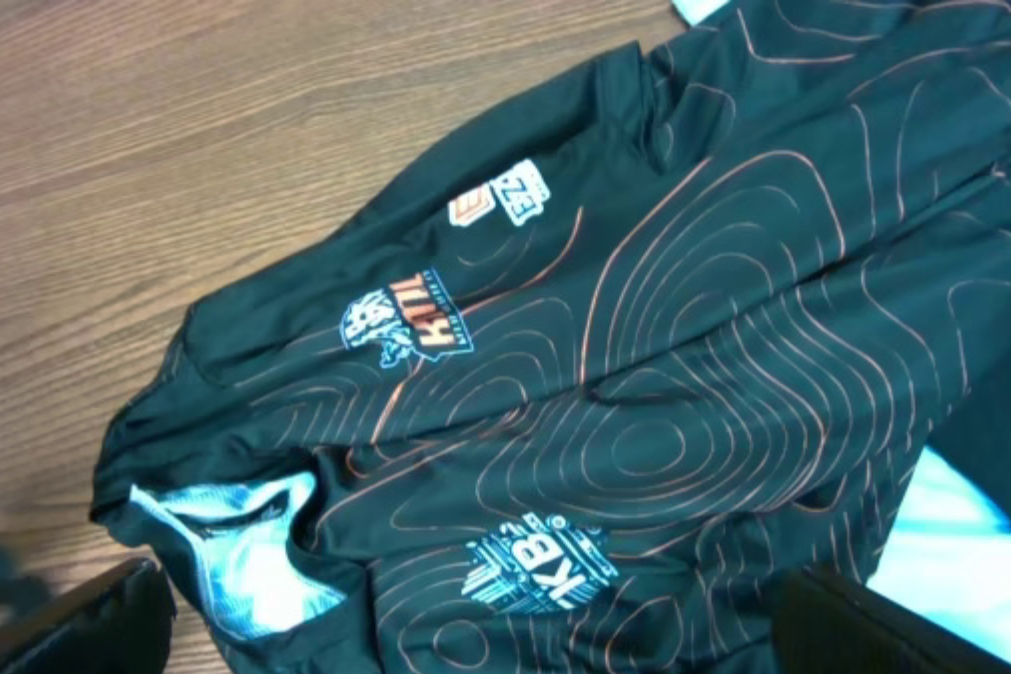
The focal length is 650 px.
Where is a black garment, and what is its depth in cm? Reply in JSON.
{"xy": [608, 371], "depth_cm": 32.1}
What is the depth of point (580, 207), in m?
0.341
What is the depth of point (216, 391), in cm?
35.8
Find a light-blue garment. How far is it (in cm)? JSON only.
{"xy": [964, 571], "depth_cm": 26.9}
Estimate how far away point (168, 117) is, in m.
0.427
